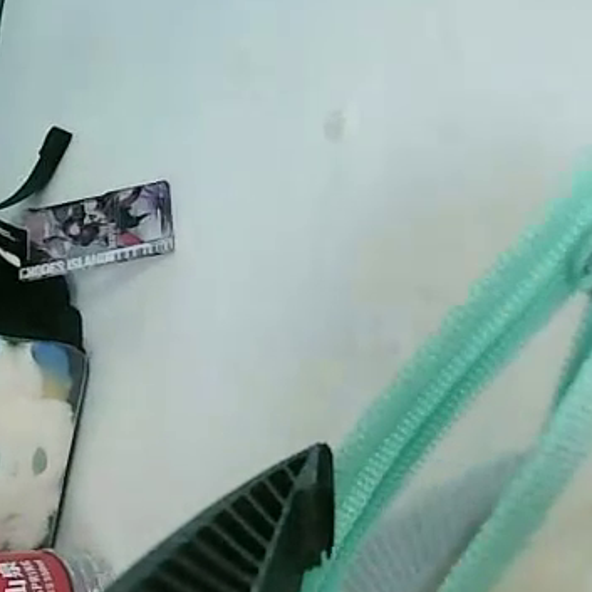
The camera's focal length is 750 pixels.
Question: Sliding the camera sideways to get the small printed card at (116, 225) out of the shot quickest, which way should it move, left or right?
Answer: Right.

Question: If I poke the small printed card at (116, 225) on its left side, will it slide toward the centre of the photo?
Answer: Yes.

